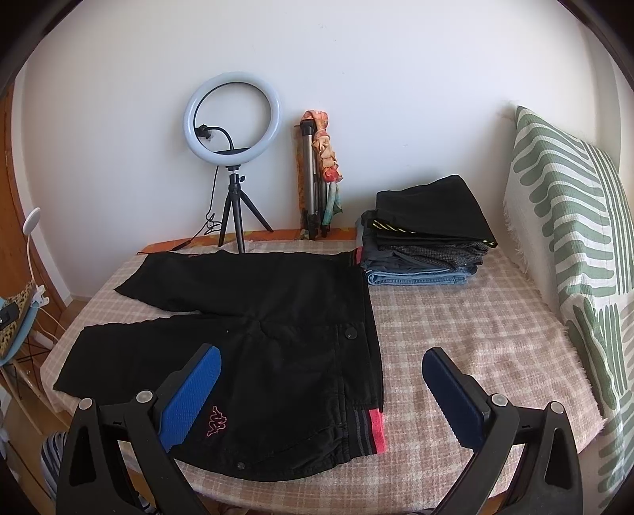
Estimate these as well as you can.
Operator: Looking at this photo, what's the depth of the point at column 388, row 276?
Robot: 44.2 cm
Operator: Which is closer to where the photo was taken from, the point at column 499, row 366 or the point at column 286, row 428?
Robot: the point at column 286, row 428
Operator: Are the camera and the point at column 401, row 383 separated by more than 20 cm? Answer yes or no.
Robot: yes
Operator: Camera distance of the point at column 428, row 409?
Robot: 24.4 cm
